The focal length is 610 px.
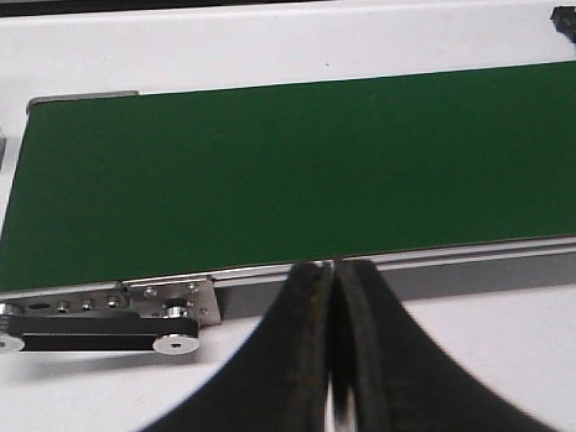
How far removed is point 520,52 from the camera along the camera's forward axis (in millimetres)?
552

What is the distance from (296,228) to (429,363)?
30.4 centimetres

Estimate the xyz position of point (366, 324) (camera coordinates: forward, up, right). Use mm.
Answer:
(90, -16, 11)

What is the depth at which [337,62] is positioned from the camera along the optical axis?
21.76 inches

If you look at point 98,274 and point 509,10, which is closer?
point 98,274

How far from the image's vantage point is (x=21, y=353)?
42.1 centimetres

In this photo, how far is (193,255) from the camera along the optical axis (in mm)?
375

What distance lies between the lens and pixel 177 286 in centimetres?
37.2

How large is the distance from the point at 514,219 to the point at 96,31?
425 millimetres

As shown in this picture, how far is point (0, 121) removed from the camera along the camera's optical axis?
52.8 cm

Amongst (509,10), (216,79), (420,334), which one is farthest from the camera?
(509,10)

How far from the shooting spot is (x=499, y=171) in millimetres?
397

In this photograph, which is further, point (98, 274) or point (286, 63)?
point (286, 63)

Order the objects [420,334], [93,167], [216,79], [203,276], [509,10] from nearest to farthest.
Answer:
[420,334], [203,276], [93,167], [216,79], [509,10]

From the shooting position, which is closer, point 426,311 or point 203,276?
point 203,276

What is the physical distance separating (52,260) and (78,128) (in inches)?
4.05

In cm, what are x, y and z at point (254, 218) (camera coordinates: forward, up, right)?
(38.7, -0.1, -2.1)

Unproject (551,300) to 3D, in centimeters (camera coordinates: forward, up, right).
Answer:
(42.3, -5.9, 18.5)

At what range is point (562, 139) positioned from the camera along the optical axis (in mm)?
410

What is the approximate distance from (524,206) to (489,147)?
0.05m

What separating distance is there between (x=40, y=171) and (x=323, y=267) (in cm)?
34.8

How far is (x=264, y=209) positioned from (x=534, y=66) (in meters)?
0.24

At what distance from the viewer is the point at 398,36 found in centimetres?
56.9
